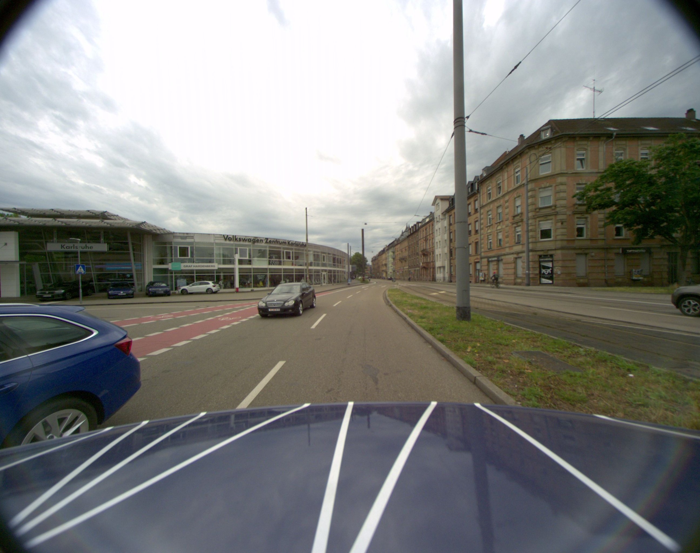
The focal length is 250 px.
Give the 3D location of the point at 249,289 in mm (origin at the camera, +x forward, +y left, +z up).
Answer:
(32595, 13476, -1406)

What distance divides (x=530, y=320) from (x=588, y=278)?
24.5 metres

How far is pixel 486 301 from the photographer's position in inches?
581

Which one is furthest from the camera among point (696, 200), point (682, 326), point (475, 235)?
point (475, 235)

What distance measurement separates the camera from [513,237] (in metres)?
29.9

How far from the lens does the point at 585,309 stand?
11.3 m

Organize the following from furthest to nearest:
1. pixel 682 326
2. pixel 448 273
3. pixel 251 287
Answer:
pixel 448 273
pixel 251 287
pixel 682 326

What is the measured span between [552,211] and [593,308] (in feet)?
62.5

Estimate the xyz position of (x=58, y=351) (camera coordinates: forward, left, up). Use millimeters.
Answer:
(2166, 2583, -638)

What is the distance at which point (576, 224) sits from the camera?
25.1 meters

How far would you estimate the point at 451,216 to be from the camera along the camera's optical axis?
4849 cm

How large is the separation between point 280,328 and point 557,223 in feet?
98.4

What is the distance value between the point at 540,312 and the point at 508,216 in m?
25.1

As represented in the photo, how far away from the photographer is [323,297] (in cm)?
2264

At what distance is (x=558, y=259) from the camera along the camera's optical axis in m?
25.3

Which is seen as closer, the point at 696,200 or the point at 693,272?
the point at 696,200

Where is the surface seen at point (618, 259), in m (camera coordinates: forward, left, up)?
(25.63, -27.81, 2.08)

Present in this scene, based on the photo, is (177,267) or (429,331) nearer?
(429,331)

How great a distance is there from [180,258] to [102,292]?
28.7 ft

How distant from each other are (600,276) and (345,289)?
91.7 ft

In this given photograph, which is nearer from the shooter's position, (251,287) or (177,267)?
(177,267)

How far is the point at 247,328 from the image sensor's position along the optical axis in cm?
881

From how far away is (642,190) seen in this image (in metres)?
16.6
